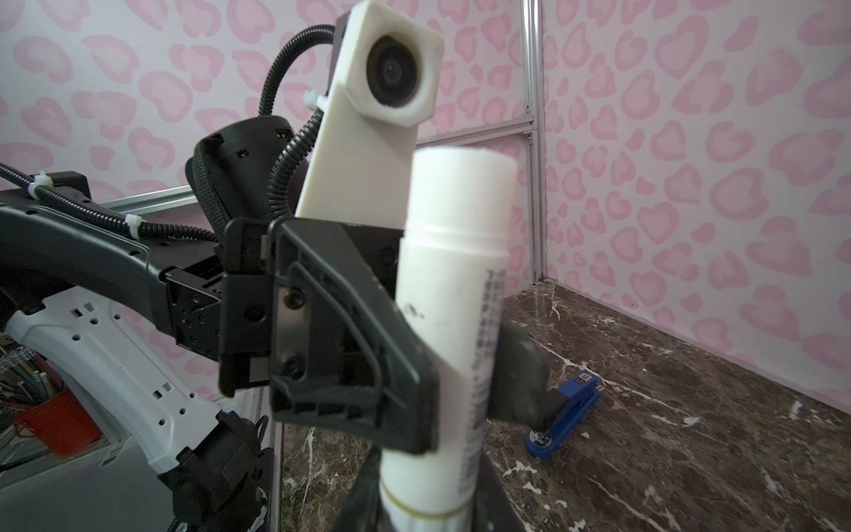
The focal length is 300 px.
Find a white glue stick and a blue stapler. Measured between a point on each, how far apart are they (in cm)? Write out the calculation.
White glue stick: at (453, 248), depth: about 6.0 cm
Blue stapler: at (568, 401), depth: about 41.6 cm
Offset in the image plane: about 26.7 cm
Depth offset = 41.6 - 6.0 = 35.6 cm
Straight-line distance = sqrt(offset in the image plane^2 + depth offset^2) = sqrt(26.7^2 + 35.6^2) = 44.5 cm
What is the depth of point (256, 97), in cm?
54.7
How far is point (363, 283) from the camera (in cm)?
7.5
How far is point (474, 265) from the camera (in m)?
0.060
